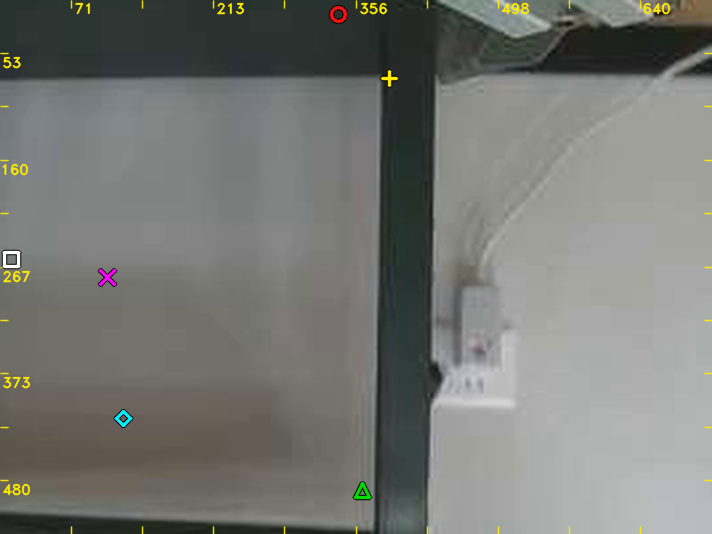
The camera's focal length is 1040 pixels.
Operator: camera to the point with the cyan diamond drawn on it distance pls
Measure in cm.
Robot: 108 centimeters
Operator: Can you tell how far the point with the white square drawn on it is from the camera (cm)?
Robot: 112 centimeters
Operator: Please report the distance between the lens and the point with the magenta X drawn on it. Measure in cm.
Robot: 112 centimeters
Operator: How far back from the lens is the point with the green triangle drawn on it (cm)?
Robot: 107 centimeters
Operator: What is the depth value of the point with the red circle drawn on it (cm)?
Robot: 101 centimeters
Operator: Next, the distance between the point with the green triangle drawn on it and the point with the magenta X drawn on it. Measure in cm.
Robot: 36 centimeters
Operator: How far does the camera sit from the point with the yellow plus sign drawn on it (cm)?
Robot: 84 centimeters
